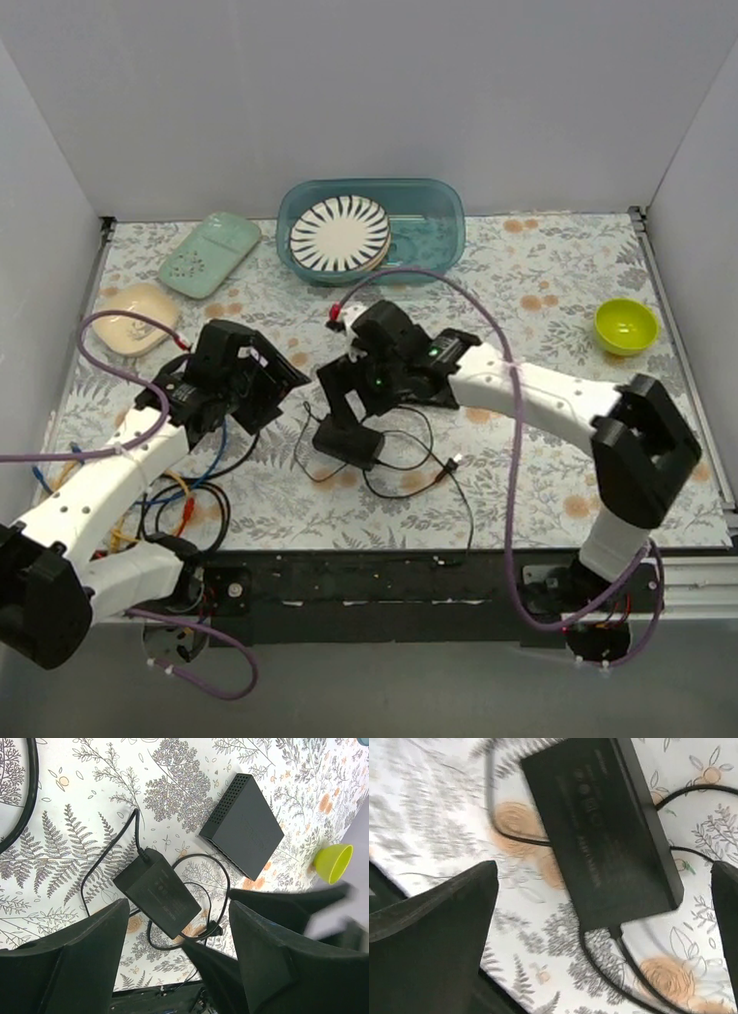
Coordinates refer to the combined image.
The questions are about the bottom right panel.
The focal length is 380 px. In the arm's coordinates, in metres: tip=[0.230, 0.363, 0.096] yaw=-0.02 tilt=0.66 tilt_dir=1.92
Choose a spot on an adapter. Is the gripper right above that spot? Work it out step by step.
Adapter: at (602, 828)
Going straight down, the gripper lands at: (631, 835)
Error right in the image: about -0.016 m
Error up in the image: about 0.003 m
Image right, in the arm's axes = (cos(yaw), sin(yaw)) = (cos(-0.02), sin(-0.02)) = (1.000, -0.020)
Image up, in the arm's axes = (-sin(yaw), cos(yaw)) = (0.020, 1.000)
Move = error right * image right + error up * image up = -0.016 * (1.000, -0.020) + 0.003 * (0.020, 1.000) = (-0.016, 0.003) m
New position = tip + move = (0.230, 0.363) + (-0.016, 0.003) = (0.214, 0.366) m
Length of the move = sqrt((-0.016)^2 + 0.003^2) = 0.016 m
Lined up (within 0.02 m)? 0.016 < 0.02, so yes
